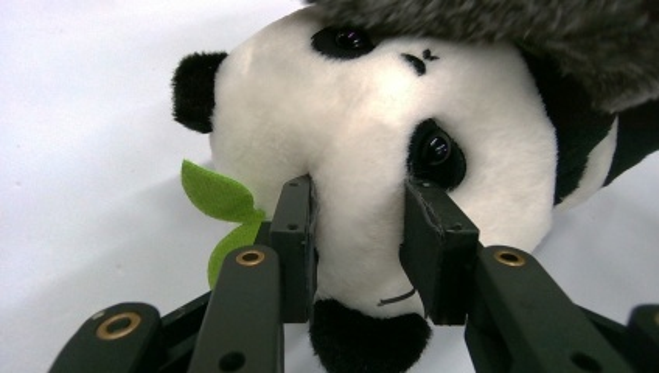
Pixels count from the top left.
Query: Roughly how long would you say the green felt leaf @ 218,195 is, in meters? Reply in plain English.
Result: Estimated 0.028 m.
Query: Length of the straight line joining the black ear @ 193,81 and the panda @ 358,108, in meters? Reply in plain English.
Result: 0.055 m
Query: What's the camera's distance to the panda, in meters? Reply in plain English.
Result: 0.104 m from the camera.
